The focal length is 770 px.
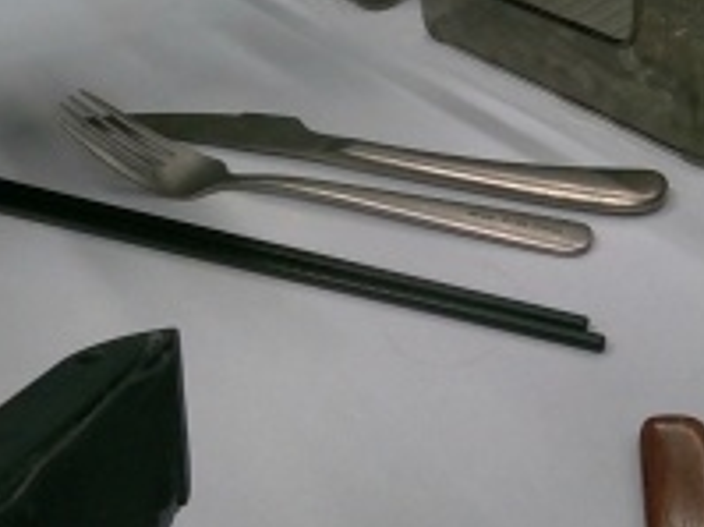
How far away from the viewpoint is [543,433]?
176 mm

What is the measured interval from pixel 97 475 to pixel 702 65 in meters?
0.198

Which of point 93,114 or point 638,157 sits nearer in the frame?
point 638,157

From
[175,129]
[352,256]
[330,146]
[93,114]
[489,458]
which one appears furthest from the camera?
[93,114]

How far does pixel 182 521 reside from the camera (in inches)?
7.27

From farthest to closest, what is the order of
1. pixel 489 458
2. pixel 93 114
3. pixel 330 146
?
pixel 93 114, pixel 330 146, pixel 489 458

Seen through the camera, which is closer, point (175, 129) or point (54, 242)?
point (54, 242)

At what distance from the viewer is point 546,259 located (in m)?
0.217

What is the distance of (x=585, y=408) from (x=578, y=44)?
0.128 meters

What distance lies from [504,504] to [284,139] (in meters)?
0.164

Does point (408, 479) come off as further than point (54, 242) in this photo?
No

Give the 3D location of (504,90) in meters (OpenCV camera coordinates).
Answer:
(0.057, -0.064, 0.283)

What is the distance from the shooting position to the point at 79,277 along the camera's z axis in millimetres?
261

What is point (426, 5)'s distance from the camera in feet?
1.028

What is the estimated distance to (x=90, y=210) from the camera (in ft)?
0.920

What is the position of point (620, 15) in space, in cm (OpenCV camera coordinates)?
(10.8, -9.9, 30.0)

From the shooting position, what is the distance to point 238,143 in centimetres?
29.1

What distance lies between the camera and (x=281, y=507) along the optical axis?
181mm

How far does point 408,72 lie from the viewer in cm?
30.7

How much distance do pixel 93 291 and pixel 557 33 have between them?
17.2 centimetres

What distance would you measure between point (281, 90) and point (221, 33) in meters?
0.067

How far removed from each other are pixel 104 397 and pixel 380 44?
279 mm

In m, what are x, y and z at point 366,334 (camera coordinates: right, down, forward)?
(0.005, 0.020, 0.213)
